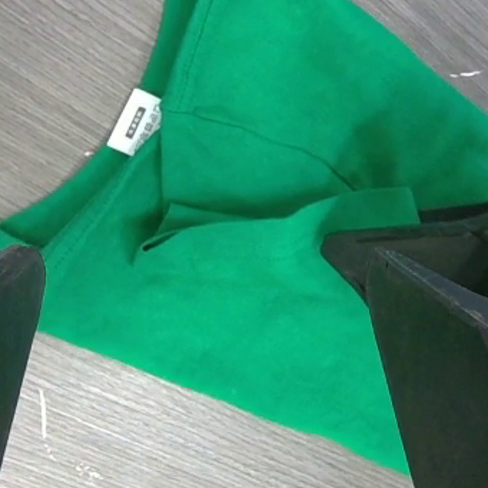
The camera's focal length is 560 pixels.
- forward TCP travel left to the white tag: 11.7 centimetres
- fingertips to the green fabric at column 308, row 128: 15.9 centimetres
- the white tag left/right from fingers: 3.2 centimetres left
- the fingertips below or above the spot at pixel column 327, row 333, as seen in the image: above
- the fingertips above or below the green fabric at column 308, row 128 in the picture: below
